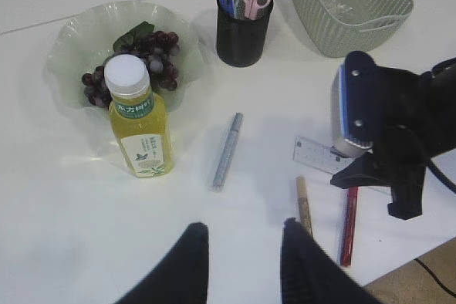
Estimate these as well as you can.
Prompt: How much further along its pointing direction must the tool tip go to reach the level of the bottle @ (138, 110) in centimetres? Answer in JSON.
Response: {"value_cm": 27.8}

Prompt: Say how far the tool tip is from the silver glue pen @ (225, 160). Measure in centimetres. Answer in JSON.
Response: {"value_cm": 41.9}

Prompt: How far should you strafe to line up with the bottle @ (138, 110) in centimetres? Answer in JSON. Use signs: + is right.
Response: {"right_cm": -10.7}

